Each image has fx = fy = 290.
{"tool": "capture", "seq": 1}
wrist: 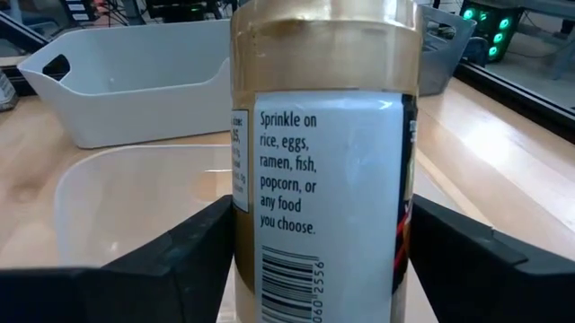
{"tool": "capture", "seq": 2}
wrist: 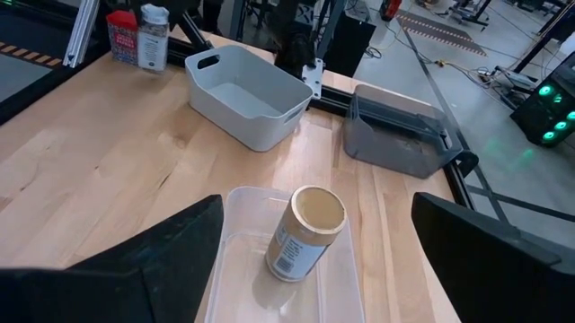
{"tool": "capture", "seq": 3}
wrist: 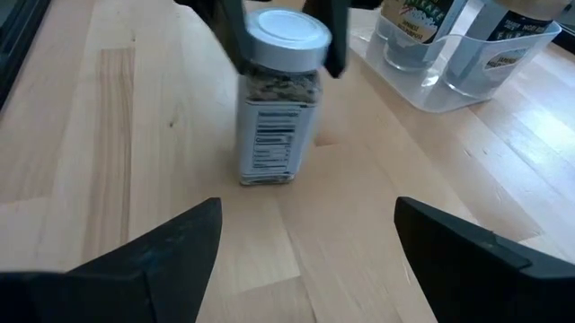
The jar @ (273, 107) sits 3 inches from the gripper's fingertips.
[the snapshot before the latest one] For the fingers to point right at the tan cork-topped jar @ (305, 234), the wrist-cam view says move down.
